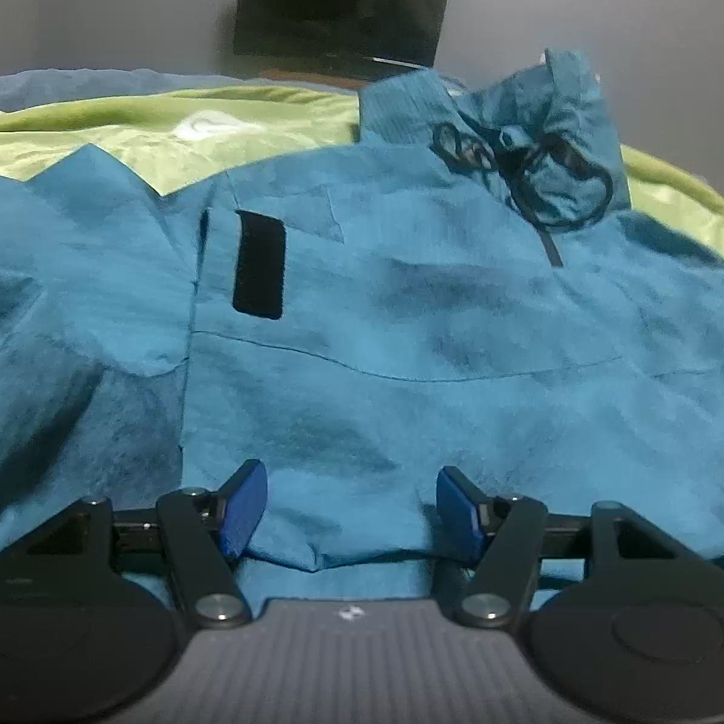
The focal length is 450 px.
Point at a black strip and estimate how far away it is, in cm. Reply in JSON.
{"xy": [259, 265], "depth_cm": 22.7}
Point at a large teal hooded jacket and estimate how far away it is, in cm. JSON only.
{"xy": [401, 338], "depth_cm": 25.9}
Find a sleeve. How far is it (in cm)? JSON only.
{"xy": [6, 278], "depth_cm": 10.8}
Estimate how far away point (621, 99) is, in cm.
145.5
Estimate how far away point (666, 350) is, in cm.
30.5
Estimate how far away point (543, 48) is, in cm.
138.2
